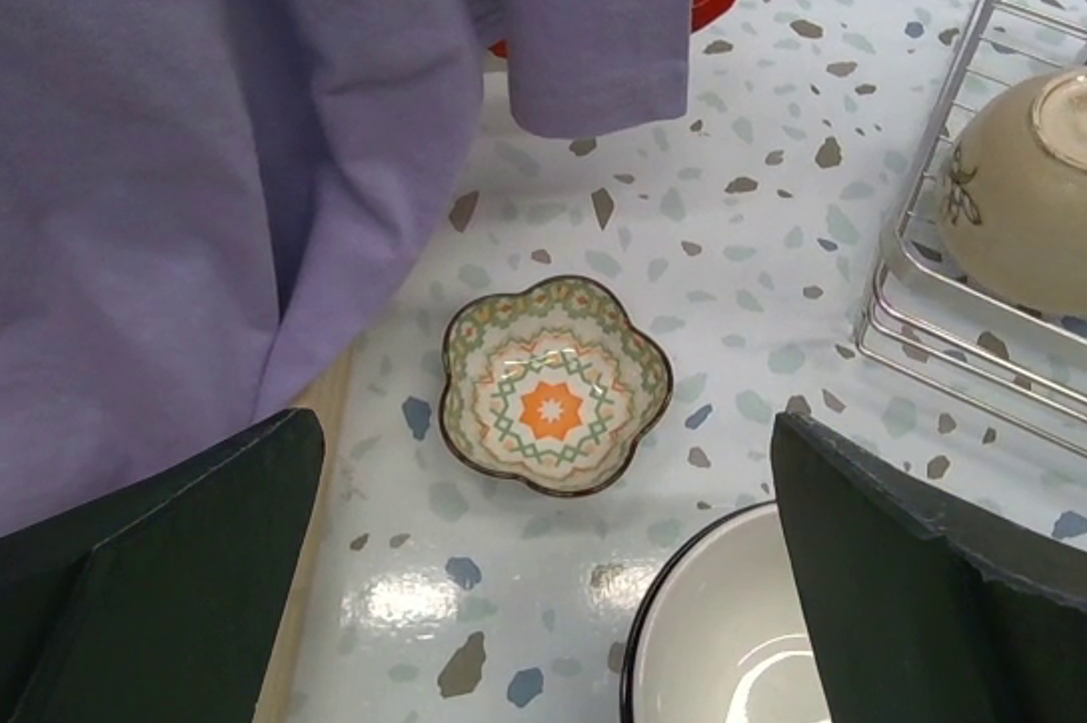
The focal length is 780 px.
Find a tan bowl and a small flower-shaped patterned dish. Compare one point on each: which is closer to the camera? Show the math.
Tan bowl: at (1076, 206), depth ≈ 32.3 cm
Small flower-shaped patterned dish: at (556, 394), depth ≈ 36.0 cm
Compare the depths: 32.3 < 36.0
Closer to the camera: tan bowl
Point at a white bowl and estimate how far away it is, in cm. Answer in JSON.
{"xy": [720, 690], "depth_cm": 24.9}
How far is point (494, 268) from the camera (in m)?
0.40
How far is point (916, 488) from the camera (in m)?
0.10
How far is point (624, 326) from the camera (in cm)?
34.5
